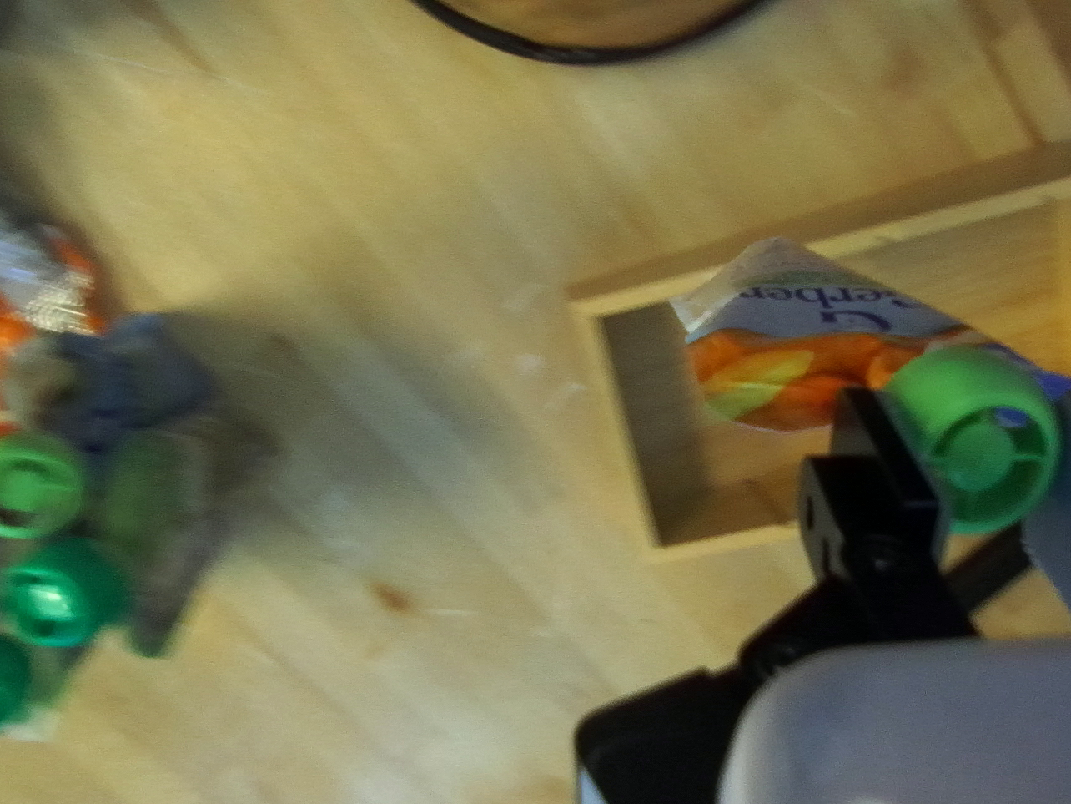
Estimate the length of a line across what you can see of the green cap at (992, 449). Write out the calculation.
Physical size ≈ 3.3 cm
Opposite edges: (944, 347), (1024, 515)
Size in the image = √((1024 - 944)² + (515 - 347)²) = 186 px
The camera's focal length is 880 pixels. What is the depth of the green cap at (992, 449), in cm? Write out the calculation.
Distance from the camera = focal length × physical size / size in the image = 880 × 3.3 / 186 = 15.6 cm
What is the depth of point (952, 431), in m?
0.15
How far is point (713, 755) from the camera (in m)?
0.10
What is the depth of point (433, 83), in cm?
38.1
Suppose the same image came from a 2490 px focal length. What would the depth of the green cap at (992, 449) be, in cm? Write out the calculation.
Distance from the camera = focal length × physical size / size in the image = 2490 × 3.3 / 186 = 44.2 cm
